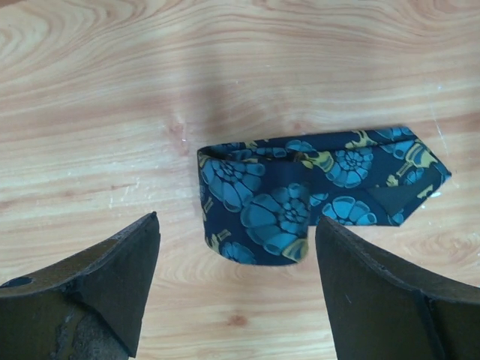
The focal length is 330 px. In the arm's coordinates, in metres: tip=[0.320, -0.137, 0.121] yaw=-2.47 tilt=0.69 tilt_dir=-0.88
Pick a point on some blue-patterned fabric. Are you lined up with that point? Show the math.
Blue-patterned fabric: pixel (357, 176)
Going straight down, the gripper lands at: (239, 197)
Gap right in the image ≈ 0.088 m
Gap up in the image ≈ 0.004 m
Image right, in the arm's axes = (cos(yaw), sin(yaw)) = (cos(-2.47), sin(-2.47)) = (-0.783, -0.622)
Image up, in the arm's axes = (-sin(yaw), cos(yaw)) = (0.622, -0.783)
Move = gap right · image right + gap up · image up = 0.088 · (-0.783, -0.622) + 0.004 · (0.622, -0.783) = (-0.066, -0.058) m
Target = tip + move = (0.320, -0.137) + (-0.066, -0.058) = (0.254, -0.195) m
Distance to move = √((-0.066)² + (-0.058)²) = 0.088 m
Lined up (within 0.02 m)? 0.088 ≥ 0.02, so no
